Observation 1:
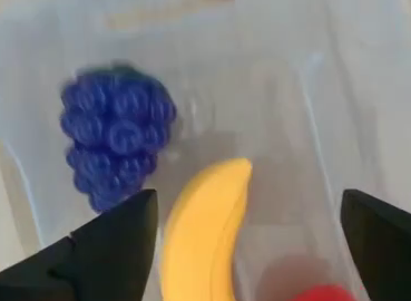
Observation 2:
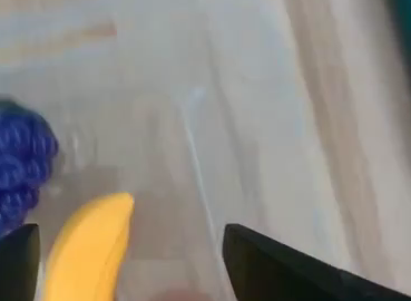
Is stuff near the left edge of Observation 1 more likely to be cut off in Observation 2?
yes

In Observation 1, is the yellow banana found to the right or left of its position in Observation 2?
right

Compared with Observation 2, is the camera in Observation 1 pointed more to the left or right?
left

